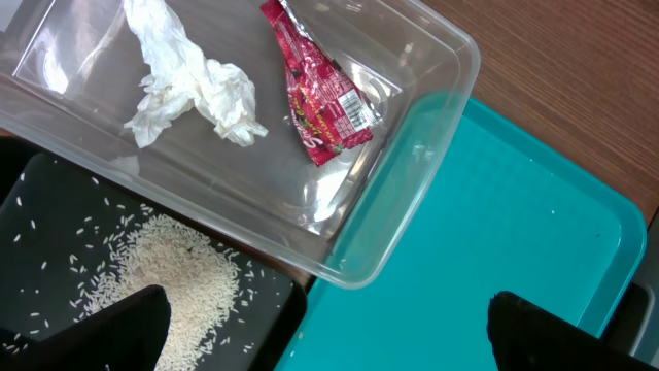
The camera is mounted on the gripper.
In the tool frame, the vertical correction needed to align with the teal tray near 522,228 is 12 centimeters down.
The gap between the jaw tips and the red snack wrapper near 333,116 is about 21 centimeters.
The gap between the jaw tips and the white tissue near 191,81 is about 21 centimeters.
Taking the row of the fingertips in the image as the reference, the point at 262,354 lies below it.
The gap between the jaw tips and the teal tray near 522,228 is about 33 centimeters.
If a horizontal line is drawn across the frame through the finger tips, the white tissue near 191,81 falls above it.
